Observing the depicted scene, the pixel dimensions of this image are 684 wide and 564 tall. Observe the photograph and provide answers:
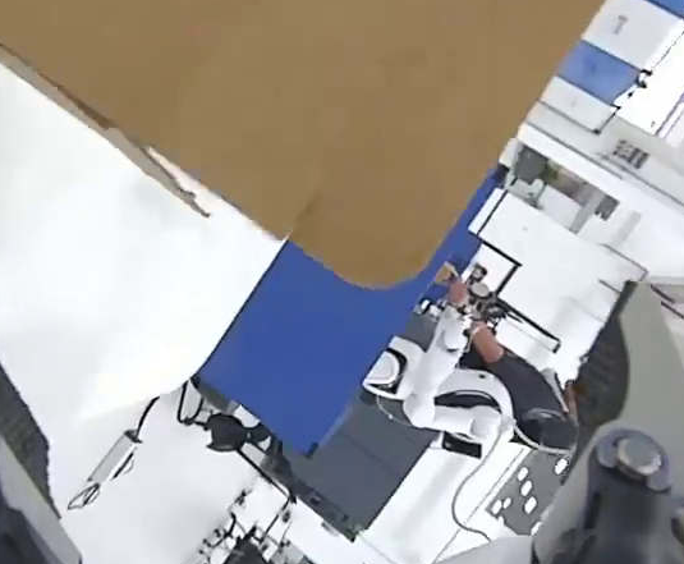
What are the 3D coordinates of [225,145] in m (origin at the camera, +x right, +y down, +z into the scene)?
(-0.022, -0.026, 0.114)

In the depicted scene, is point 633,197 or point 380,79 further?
point 633,197

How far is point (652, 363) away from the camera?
104 millimetres

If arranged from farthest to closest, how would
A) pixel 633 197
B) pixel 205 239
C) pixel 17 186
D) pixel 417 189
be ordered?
pixel 633 197, pixel 205 239, pixel 17 186, pixel 417 189

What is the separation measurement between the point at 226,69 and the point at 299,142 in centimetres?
2.0

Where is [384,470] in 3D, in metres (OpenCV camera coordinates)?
(0.413, 1.850, 6.119)

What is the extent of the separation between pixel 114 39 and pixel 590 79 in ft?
22.12

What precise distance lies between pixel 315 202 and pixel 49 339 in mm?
305

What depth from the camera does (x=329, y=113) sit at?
113 millimetres

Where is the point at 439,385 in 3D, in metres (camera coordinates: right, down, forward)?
(0.374, 0.400, 2.413)

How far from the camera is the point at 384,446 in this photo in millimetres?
6053

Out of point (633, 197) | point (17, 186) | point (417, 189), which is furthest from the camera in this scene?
point (633, 197)

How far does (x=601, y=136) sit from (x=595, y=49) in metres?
1.65

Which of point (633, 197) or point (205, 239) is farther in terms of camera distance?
point (633, 197)

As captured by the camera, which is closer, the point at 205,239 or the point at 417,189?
the point at 417,189

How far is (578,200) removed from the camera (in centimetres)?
773.3

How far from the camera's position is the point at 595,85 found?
6.11m

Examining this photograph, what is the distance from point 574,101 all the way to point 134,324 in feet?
23.18

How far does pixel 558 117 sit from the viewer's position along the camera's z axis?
7.10 m

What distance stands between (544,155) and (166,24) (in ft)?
25.85

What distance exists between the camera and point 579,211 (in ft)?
25.46

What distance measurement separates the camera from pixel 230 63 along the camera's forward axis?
0.11 metres

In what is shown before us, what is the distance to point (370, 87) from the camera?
0.11m
